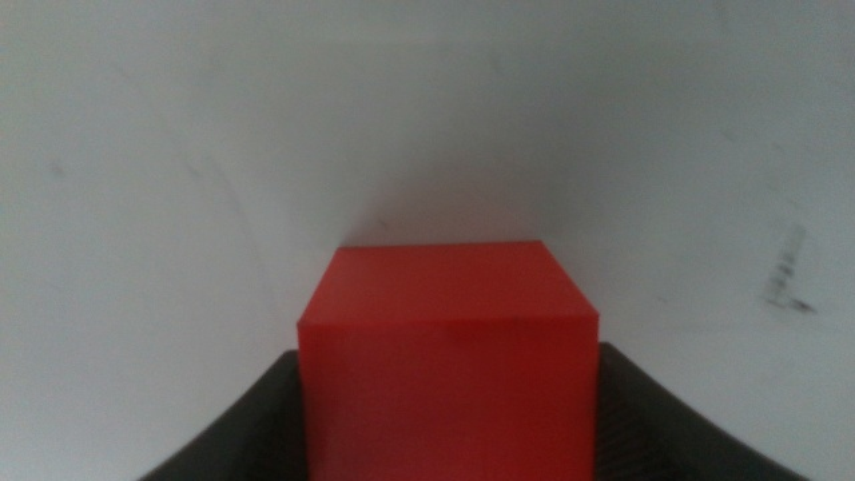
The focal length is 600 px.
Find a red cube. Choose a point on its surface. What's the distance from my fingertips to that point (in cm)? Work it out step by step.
Where the fingertips would meet: pixel (453, 388), depth ≈ 11.9 cm
Red cube: pixel (449, 352), depth ≈ 10.4 cm
Forward = object depth - fingertip depth = 10.4 - 11.9 = -1.5 cm
Right of the fingertips ≈ -0.1 cm
Down from the fingertips ≈ -1.0 cm
Total distance = sqrt(forward^2 + right^2 + down^2) = sqrt((-1.5)^2 + (-0.1)^2 + (-1.0)^2) = 1.8 cm
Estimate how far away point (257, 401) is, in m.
0.095
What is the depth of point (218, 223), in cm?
14.8
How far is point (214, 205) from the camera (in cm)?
14.7
